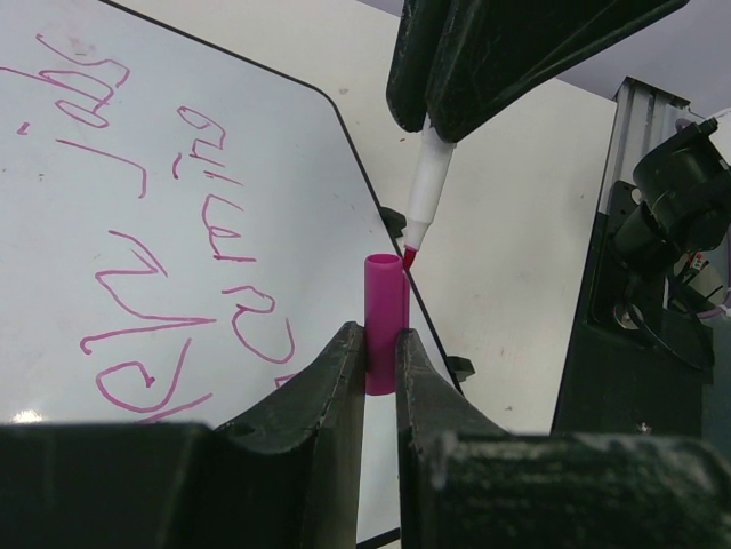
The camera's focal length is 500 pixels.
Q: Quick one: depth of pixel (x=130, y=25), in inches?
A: about 15.4 inches
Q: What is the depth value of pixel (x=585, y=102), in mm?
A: about 631 millimetres
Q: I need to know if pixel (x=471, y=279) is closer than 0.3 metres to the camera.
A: no
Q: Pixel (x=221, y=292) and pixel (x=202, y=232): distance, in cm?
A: about 4.3 centimetres
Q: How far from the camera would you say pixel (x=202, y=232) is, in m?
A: about 0.313 metres
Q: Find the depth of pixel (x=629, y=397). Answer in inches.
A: about 16.2 inches
